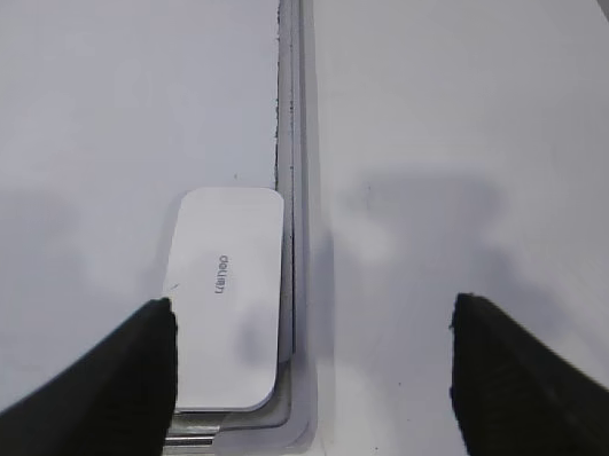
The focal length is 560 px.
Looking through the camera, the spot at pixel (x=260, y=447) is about 26.9 cm away.
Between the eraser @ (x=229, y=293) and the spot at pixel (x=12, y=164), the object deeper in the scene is the spot at pixel (x=12, y=164).
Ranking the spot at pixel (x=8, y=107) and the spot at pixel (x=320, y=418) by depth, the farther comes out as the spot at pixel (x=8, y=107).
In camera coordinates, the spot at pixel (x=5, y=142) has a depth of 39.8 cm.
